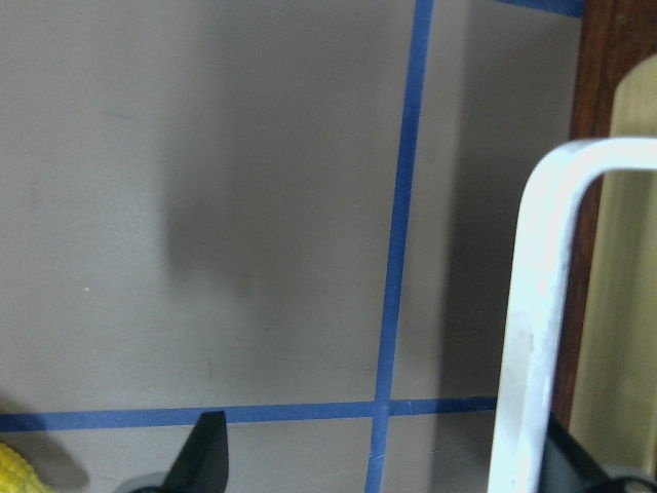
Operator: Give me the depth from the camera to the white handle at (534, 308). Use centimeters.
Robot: Approx. 12 cm.
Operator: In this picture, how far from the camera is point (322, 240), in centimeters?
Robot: Approx. 26 cm.
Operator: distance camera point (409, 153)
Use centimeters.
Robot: Approx. 26 cm.
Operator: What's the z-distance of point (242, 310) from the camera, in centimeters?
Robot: Approx. 25 cm.
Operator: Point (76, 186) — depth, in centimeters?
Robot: Approx. 22 cm.
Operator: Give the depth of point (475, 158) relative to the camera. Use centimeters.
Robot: Approx. 27 cm.
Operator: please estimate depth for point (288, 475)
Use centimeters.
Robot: Approx. 28 cm.
